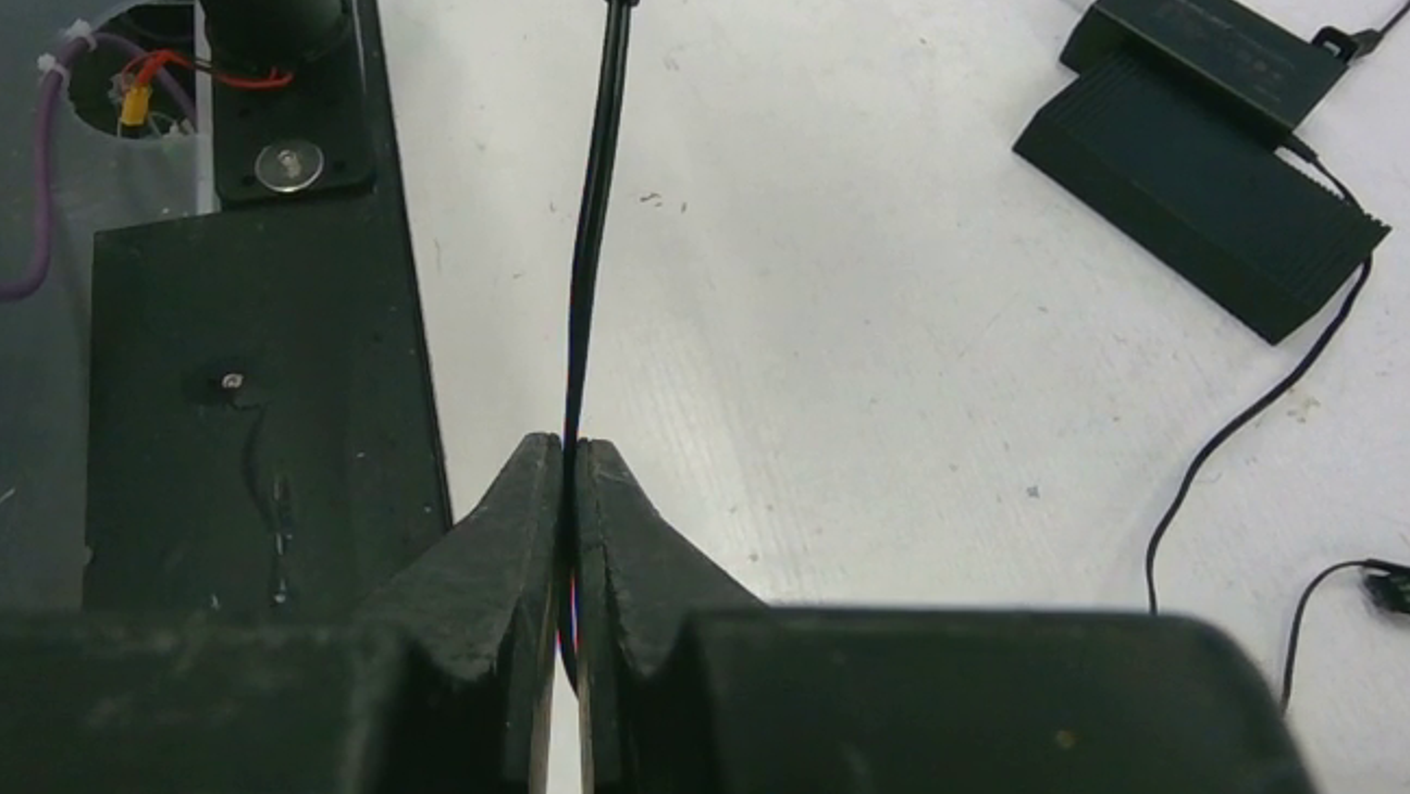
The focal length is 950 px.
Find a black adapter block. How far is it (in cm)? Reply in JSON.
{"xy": [1197, 88], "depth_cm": 42.8}
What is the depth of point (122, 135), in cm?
43.9
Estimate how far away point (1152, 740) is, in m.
0.03
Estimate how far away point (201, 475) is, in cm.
36.0
